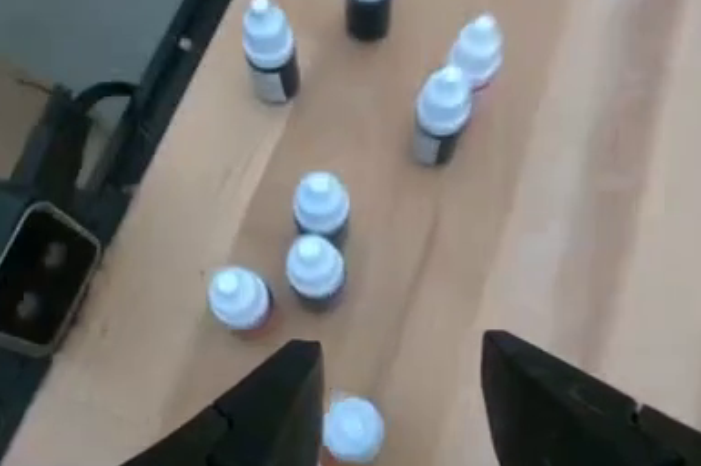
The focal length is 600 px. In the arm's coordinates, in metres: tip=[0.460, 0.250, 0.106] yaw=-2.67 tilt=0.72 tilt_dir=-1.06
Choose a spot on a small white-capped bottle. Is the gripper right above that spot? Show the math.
Small white-capped bottle: at (268, 39)
Going straight down, the gripper lands at: (389, 411)
Gap right in the image ≈ -0.040 m
Gap up in the image ≈ 0.120 m
Image right, in the arm's axes = (cos(yaw), sin(yaw)) = (cos(-2.67), sin(-2.67)) = (-0.891, -0.454)
Image up, in the arm's axes = (-sin(yaw), cos(yaw)) = (0.454, -0.891)
Move = gap right × image right + gap up × image up = -0.040 × (-0.891, -0.454) + 0.120 × (0.454, -0.891) = (0.090, -0.089) m
Goal = tip + move = (0.460, 0.250) + (0.090, -0.089) = (0.550, 0.161) m
Distance to move = √(0.090² + (-0.089)²) = 0.127 m
Lined up (within 0.02 m)? 0.127 ≥ 0.02, so no
